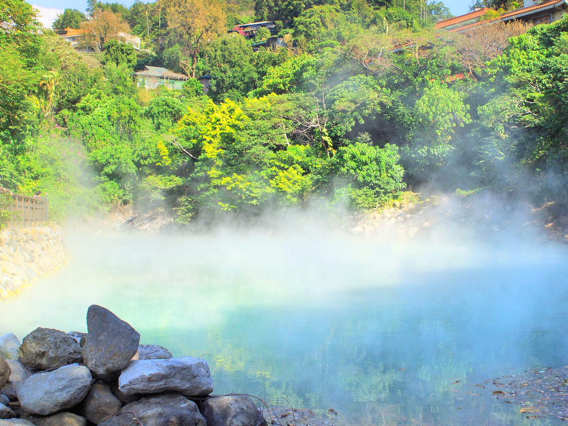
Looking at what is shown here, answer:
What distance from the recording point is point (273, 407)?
234 inches

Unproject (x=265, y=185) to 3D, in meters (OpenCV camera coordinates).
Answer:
(-0.74, -1.17, 26.91)

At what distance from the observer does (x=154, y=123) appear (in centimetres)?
3579

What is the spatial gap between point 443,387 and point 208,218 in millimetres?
23457

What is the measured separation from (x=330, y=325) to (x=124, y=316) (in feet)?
11.1

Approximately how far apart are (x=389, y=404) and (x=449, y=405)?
564mm

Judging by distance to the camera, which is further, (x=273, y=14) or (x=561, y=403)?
(x=273, y=14)

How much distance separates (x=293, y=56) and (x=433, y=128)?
13072mm

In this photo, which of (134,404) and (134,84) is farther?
(134,84)

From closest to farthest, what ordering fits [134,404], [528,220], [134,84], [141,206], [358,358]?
[134,404] < [358,358] < [528,220] < [141,206] < [134,84]

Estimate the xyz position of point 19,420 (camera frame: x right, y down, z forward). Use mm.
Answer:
(-1818, 1432, 4481)

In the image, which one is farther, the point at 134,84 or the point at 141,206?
the point at 134,84

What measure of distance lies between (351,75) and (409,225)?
7079 millimetres

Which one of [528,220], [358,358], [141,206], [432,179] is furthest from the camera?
[141,206]

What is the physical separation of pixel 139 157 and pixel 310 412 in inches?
1093

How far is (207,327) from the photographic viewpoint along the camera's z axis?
9.80 metres

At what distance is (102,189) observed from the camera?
31.9 m

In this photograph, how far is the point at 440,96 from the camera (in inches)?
892

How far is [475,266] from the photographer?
16397 millimetres

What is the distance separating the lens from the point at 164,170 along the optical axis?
31625 millimetres

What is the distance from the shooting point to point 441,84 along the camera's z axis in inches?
918

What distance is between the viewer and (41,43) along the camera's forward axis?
2654cm

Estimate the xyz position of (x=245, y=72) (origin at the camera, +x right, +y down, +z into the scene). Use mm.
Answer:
(-2192, -8252, 37232)
